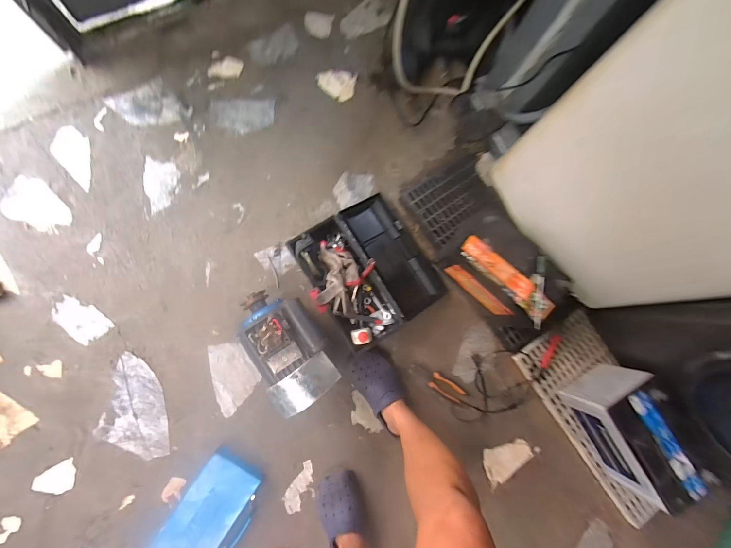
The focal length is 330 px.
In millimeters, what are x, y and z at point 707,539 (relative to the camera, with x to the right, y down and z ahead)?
(1039, 806, 1015)

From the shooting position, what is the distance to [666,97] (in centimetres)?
55.8

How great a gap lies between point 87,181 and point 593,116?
1330 millimetres

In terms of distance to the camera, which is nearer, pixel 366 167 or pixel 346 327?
pixel 346 327

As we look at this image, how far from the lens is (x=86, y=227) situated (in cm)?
97.9

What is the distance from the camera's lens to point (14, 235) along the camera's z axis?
949 millimetres

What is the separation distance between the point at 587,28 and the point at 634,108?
0.336 metres

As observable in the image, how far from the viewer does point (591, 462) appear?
1.012m

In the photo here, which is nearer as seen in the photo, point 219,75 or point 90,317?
point 90,317

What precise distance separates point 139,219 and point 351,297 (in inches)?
26.46

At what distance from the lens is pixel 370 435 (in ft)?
3.221

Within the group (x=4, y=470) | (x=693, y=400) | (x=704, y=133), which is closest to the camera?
(x=704, y=133)

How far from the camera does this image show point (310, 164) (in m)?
1.078

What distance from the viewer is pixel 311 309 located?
99.5 cm

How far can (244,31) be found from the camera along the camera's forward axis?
111.3 centimetres

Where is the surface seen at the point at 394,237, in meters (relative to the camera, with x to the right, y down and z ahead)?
(0.091, -0.115, 1.056)

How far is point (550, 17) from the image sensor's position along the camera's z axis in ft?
2.810

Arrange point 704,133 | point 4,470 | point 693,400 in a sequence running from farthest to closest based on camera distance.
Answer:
1. point 4,470
2. point 693,400
3. point 704,133

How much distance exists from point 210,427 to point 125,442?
227 mm

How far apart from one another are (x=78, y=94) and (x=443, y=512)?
144.9 centimetres

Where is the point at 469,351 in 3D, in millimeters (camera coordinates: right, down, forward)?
(324, 242, 1042)

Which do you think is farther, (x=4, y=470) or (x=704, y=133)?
(x=4, y=470)

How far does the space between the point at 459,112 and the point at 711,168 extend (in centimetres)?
74.5
